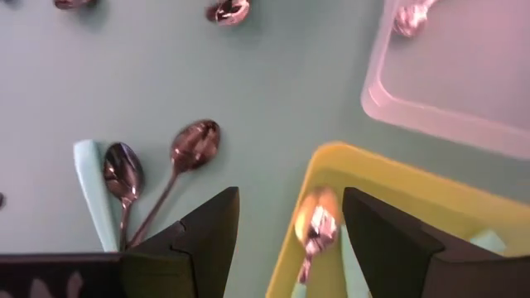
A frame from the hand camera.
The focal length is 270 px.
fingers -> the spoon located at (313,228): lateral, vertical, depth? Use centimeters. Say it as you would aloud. Right three centimetres, down eight centimetres, forward nine centimetres
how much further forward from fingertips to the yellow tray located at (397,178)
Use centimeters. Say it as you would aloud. Twelve centimetres
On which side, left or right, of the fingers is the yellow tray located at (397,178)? Right
